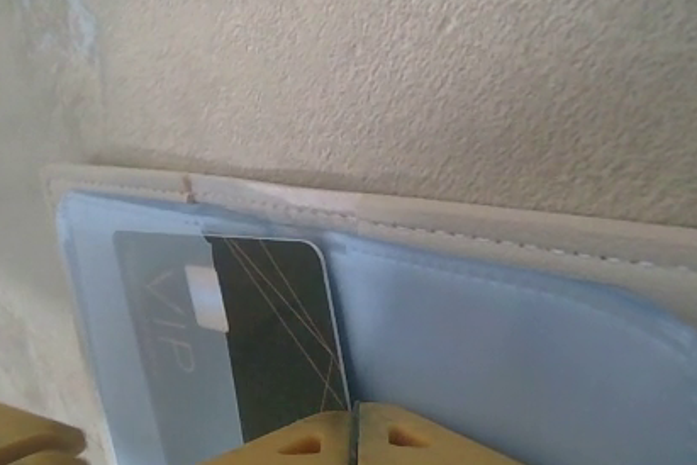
Would tapping the card holder at (x=528, y=374) from the right move it closer to the middle of the image? Answer: yes
If the card holder at (x=528, y=374) were pushed sideways toward the image's middle, would it go right or left? Answer: left
